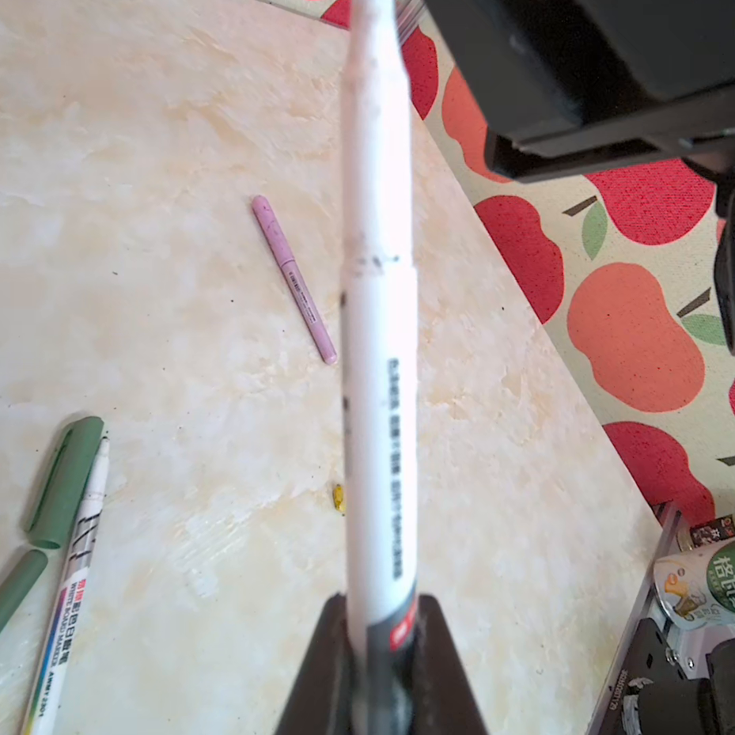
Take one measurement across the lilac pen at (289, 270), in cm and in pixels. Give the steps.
Actual size ≈ 14.1 cm
Edges: (255, 195), (333, 364)
Size in the image = √((333 − 255)² + (364 − 195)²) = 186 px
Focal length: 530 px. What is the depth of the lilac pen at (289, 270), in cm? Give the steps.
Depth = focal length × actual size ÷ size in the image = 530 × 14.1 ÷ 186 = 40.2 cm
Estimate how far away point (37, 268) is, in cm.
29.3
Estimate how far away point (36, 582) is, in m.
0.23
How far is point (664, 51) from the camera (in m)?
0.08
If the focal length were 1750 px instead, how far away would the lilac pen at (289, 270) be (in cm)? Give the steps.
Depth = focal length × actual size ÷ size in the image = 1750 × 14.1 ÷ 186 = 132.7 cm
